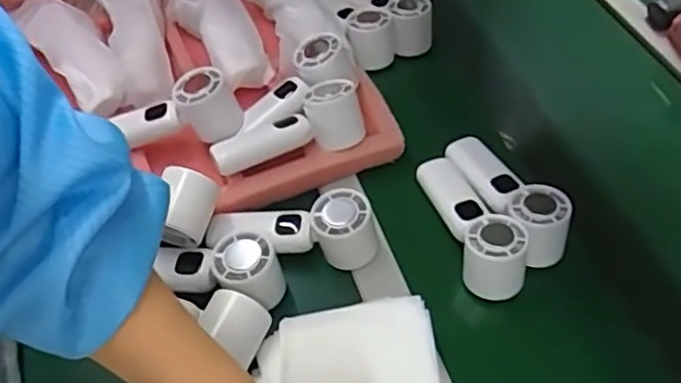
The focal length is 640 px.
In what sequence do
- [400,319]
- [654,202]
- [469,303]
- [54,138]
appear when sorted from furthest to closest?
1. [654,202]
2. [469,303]
3. [400,319]
4. [54,138]

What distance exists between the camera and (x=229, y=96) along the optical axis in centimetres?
64.0

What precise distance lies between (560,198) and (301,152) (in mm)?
248

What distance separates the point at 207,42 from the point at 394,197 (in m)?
0.280

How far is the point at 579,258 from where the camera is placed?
605 millimetres

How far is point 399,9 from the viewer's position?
771 mm

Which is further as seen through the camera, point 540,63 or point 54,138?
point 540,63

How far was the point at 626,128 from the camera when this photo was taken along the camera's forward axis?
2.720ft

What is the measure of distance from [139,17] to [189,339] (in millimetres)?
446

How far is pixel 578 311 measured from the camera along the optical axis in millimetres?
576

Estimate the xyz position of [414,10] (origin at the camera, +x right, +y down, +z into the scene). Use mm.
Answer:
(89, -217, 762)

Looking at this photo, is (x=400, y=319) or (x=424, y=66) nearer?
(x=400, y=319)

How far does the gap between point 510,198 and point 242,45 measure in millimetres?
332

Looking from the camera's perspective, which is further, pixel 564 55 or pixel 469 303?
pixel 564 55

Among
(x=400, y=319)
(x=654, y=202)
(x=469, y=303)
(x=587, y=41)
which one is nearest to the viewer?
(x=400, y=319)

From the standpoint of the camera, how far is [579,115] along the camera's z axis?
2.872ft

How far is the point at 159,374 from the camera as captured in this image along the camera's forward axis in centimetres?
36.7

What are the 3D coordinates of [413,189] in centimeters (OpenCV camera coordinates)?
(7.5, -0.3, 65.3)

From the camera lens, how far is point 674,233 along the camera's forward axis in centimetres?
73.5

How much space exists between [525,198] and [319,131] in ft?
0.681

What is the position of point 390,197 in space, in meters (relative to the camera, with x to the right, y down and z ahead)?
(0.052, 0.006, 0.650)

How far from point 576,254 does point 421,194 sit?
0.159 metres

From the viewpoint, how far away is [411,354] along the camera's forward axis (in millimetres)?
515
